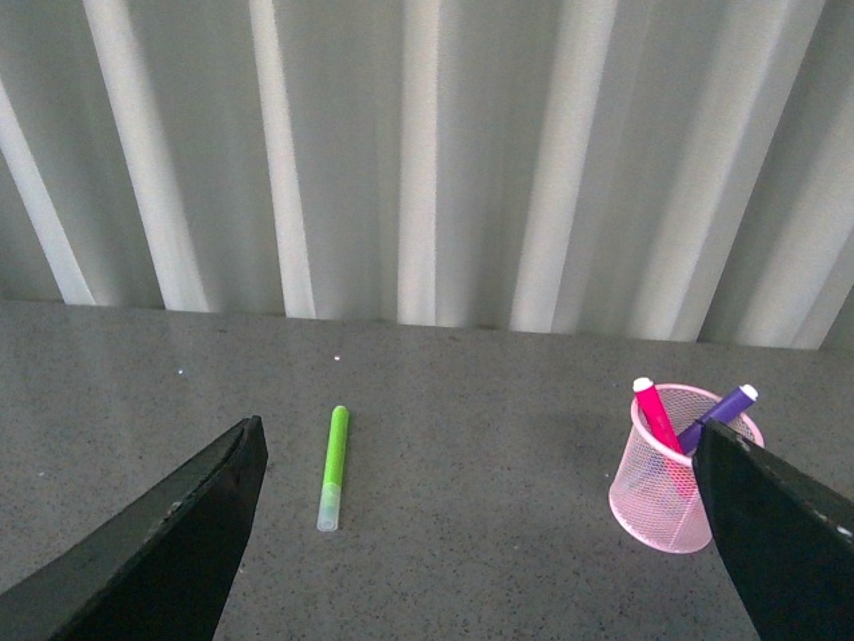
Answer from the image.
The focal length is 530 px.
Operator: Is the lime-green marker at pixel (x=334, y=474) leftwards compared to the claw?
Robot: yes
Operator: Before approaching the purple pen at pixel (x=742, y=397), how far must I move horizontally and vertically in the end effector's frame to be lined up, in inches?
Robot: right 8.7 in and down 6.6 in
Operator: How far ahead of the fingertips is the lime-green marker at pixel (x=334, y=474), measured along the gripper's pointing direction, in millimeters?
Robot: 245 mm
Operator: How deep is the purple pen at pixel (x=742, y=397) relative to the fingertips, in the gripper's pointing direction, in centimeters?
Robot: 23.1 cm
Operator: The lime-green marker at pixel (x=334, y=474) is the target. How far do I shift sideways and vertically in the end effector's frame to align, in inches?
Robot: left 3.4 in and down 10.1 in
